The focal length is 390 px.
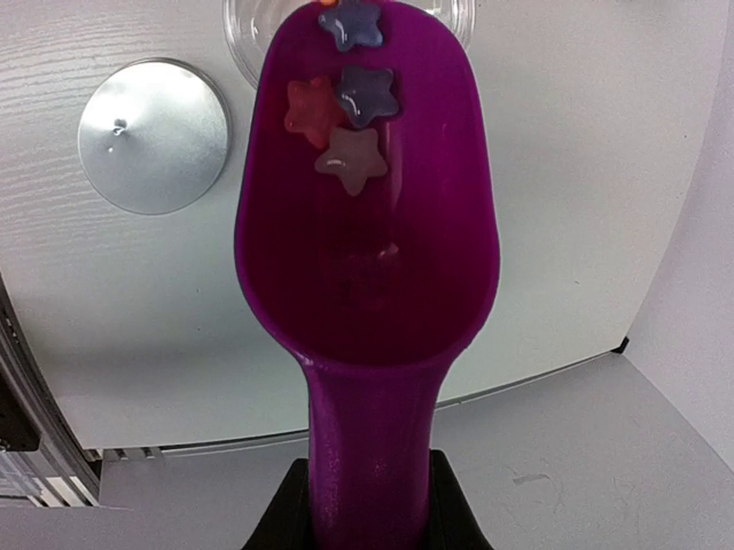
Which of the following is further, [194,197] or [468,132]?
[194,197]

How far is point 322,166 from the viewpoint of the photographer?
10.6 centimetres

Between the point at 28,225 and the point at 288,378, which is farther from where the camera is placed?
the point at 288,378

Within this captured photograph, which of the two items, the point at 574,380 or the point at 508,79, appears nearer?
the point at 508,79

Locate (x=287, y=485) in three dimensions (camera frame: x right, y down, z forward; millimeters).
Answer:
(-16, 47, 79)

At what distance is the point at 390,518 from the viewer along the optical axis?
0.207 ft

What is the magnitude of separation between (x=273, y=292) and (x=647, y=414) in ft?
1.940

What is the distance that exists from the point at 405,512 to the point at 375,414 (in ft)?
0.069

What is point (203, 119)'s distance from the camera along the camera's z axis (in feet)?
0.618

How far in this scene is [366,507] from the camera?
6.3cm

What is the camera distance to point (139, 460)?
332mm

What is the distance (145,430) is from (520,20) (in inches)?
17.15

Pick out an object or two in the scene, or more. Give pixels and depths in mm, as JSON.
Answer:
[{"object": "magenta scoop", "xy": [367, 264], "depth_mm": 106}]

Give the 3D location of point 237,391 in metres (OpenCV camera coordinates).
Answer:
(-0.099, 0.094, 0.303)

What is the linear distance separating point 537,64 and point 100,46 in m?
0.277

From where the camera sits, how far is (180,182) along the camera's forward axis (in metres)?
0.200

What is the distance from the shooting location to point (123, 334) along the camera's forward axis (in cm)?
24.0

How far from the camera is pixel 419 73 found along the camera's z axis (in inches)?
4.10
